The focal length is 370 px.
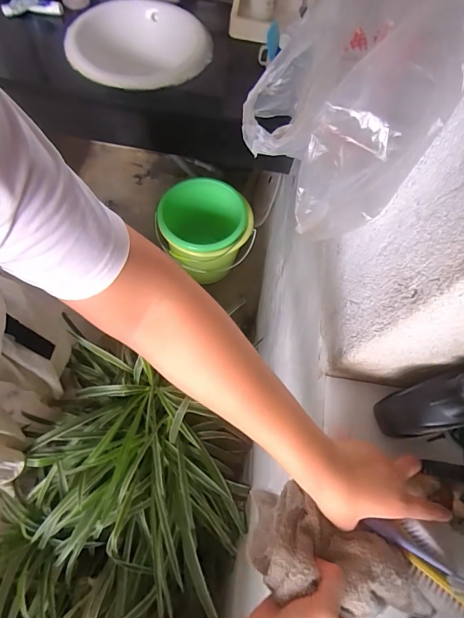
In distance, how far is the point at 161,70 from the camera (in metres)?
1.037

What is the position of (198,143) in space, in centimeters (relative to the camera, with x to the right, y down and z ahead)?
(-9.8, -47.7, 102.8)

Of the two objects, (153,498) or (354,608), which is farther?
(153,498)

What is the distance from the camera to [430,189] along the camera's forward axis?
0.304 m

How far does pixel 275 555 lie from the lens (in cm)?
35.9

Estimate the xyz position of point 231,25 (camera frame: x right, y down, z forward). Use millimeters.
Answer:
(-4, -853, 1055)

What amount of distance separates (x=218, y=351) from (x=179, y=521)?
0.663 metres

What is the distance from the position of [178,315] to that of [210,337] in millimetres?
34

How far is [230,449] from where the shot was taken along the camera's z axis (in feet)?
3.244

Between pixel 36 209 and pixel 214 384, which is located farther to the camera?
pixel 214 384

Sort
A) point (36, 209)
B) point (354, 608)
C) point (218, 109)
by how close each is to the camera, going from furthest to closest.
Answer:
1. point (218, 109)
2. point (354, 608)
3. point (36, 209)

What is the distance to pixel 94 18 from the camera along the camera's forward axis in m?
1.061

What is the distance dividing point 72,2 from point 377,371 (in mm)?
1339

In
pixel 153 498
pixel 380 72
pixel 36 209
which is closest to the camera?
pixel 36 209

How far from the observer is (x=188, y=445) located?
92.7cm

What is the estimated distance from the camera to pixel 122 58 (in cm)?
110.5

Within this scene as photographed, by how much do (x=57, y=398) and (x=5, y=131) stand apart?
96.2 centimetres

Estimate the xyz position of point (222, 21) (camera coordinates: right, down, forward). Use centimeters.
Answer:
(-3.5, -95.8, 116.3)

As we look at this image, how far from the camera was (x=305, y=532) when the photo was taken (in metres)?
0.376

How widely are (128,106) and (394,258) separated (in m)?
0.907

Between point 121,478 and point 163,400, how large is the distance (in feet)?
0.631

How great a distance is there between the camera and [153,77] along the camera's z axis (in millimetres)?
973
